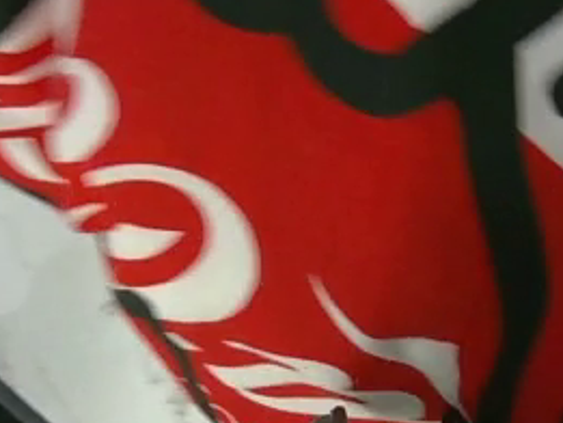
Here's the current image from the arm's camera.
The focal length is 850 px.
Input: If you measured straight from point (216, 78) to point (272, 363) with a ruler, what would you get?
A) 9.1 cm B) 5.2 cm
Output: B
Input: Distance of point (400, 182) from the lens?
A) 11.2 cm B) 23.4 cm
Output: A
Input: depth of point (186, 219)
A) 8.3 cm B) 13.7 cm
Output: B
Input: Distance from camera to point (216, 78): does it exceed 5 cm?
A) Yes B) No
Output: A
